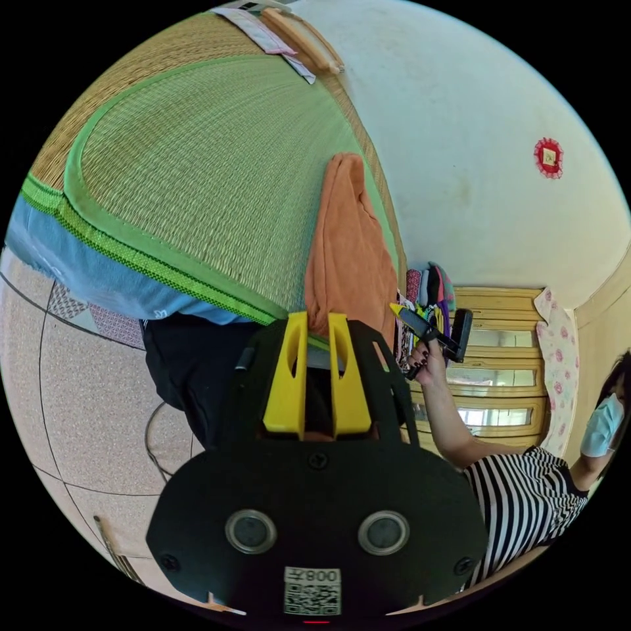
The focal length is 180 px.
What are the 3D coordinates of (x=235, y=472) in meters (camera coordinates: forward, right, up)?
(0.042, -0.025, -0.047)

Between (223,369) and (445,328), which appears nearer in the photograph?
(223,369)

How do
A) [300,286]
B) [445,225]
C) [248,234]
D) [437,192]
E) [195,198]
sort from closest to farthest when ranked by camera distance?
[195,198] → [248,234] → [300,286] → [437,192] → [445,225]

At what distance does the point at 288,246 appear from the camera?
247mm

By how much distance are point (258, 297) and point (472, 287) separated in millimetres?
2600

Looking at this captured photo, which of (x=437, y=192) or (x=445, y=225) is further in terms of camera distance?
(x=445, y=225)

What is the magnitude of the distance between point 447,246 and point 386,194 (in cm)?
90.6

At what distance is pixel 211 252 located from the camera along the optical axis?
0.150 m

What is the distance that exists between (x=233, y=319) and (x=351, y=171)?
1.407ft

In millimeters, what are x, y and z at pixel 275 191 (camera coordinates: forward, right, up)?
(220, -59, 183)

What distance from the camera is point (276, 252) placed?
0.226 metres

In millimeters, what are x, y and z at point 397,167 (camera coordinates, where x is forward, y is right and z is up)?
(868, 515, 977)

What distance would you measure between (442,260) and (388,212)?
106.0 centimetres

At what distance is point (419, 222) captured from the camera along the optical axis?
4.166ft

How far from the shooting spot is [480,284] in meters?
1.762

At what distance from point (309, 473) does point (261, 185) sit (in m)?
0.279

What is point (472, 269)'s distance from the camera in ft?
5.172

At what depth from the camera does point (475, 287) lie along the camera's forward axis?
5.847ft

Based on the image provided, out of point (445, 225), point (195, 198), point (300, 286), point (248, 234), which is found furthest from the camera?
point (445, 225)

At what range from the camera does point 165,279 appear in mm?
118

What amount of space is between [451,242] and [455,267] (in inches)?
17.98

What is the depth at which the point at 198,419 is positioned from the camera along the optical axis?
19.8cm

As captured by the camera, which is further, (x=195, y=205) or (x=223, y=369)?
(x=223, y=369)
